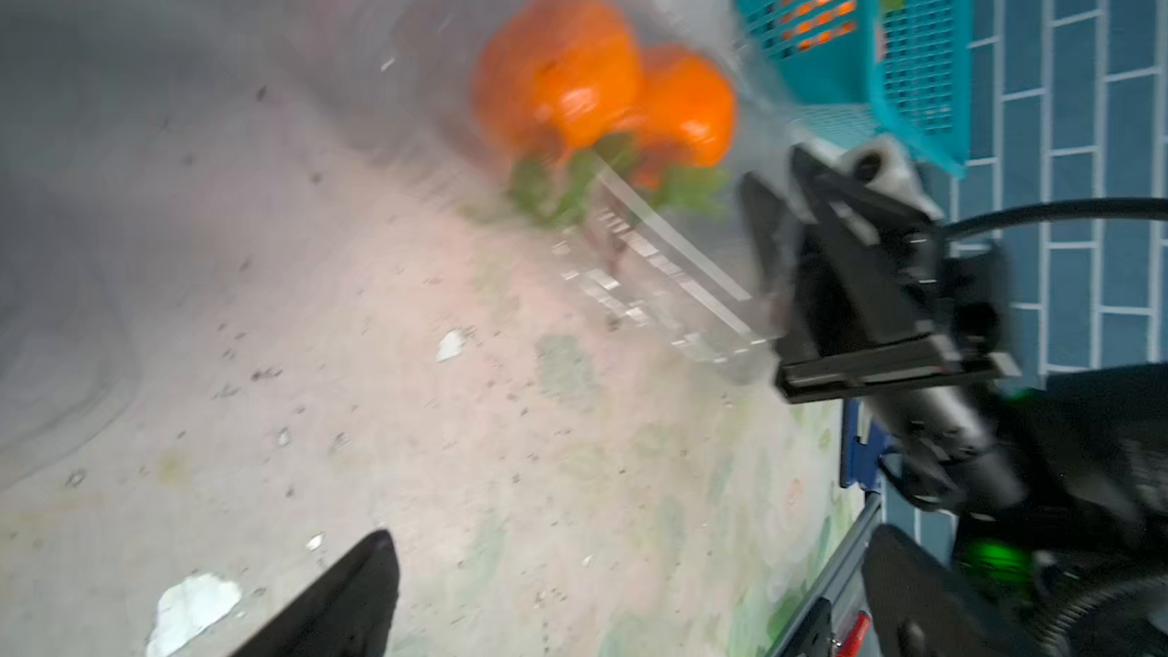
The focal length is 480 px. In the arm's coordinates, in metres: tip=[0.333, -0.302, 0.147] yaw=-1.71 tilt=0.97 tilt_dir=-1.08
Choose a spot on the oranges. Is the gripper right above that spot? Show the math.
Oranges: at (564, 62)
Going straight down, the gripper lands at: (367, 413)
Error right in the image ≈ 0.034 m
Error up in the image ≈ 0.117 m
Image right, in the arm's axes = (cos(yaw), sin(yaw)) = (cos(-1.71), sin(-1.71)) = (-0.139, -0.990)
Image up, in the arm's axes = (-sin(yaw), cos(yaw)) = (0.990, -0.139)
Move = error right · image right + error up · image up = 0.034 · (-0.139, -0.990) + 0.117 · (0.990, -0.139) = (0.111, -0.050) m
Target = tip + move = (0.333, -0.302) + (0.111, -0.050) = (0.444, -0.352) m
Length of the move = √(0.111² + (-0.050)²) = 0.122 m
Lined up (within 0.02 m)? 0.122 ≥ 0.02, so no
